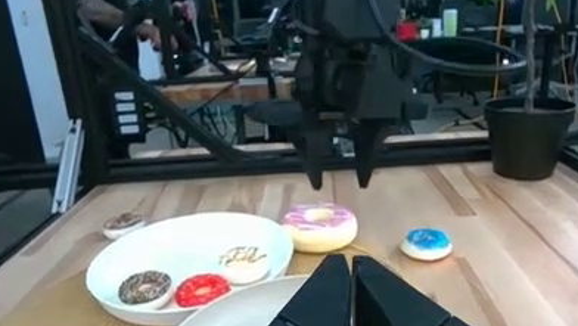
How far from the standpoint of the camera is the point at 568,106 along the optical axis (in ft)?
2.160

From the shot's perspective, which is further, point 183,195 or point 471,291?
point 183,195

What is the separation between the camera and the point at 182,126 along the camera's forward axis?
31.60 inches

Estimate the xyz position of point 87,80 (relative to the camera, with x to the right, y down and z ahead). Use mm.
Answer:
(-299, -122, 743)

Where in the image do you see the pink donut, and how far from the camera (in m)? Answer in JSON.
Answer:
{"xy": [319, 222], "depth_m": 0.520}

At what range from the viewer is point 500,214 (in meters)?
0.553

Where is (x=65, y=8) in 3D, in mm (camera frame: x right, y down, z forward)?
(-313, -216, 707)

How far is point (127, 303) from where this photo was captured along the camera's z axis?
1.325 ft

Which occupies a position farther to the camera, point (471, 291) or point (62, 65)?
point (62, 65)

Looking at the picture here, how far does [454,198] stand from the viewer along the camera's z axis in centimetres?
61.1

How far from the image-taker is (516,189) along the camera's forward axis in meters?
0.620

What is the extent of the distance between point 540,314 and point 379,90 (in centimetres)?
22.9

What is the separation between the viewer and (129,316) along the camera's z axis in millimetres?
384

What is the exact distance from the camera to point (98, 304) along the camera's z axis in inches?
16.80

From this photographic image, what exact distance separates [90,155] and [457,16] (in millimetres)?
3983

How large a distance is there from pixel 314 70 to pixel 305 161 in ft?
0.311

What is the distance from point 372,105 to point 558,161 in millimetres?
439

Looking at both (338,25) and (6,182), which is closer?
(338,25)
